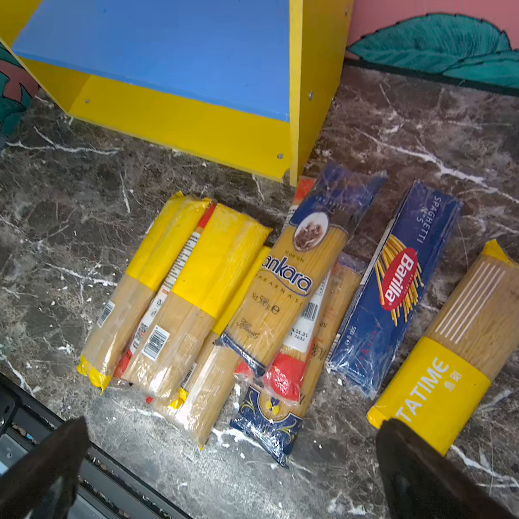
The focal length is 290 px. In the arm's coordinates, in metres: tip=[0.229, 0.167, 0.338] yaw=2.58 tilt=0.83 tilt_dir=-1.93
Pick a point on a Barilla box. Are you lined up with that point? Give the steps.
Barilla box: pixel (405, 260)
Going straight down, the gripper lands at: (276, 394)
Offset right in the image ≈ 0.171 m
Offset up in the image ≈ 0.148 m
Image right, in the arm's axes = (cos(yaw), sin(yaw)) = (cos(2.58), sin(2.58)) = (-0.846, 0.533)
Image up, in the arm's axes = (-sin(yaw), cos(yaw)) = (-0.533, -0.846)
Move = offset right * image right + offset up * image up = 0.171 * (-0.846, 0.533) + 0.148 * (-0.533, -0.846) = (-0.224, -0.034) m
Target = tip + move = (0.229, 0.167) + (-0.224, -0.034) = (0.005, 0.133) m
Distance to move = sqrt((-0.224)^2 + (-0.034)^2) = 0.227 m
Lined up (within 0.02 m)? 0.227 >= 0.02, so no
